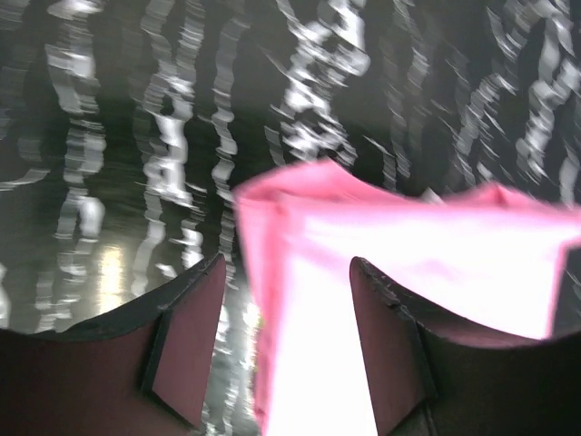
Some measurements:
line length the surface at (318, 201) to the surface at (53, 188): 0.18 m.
the surface at (502, 285) z distance from camera: 0.29 m.
distance camera to the surface at (209, 137): 0.25 m.
the surface at (53, 188) camera distance: 0.23 m.
foreground pick, the surface at (318, 201) vs the surface at (551, 331): The surface at (318, 201).
the surface at (390, 154) camera distance: 0.29 m.
the surface at (209, 137) / the surface at (502, 285) distance: 0.26 m.
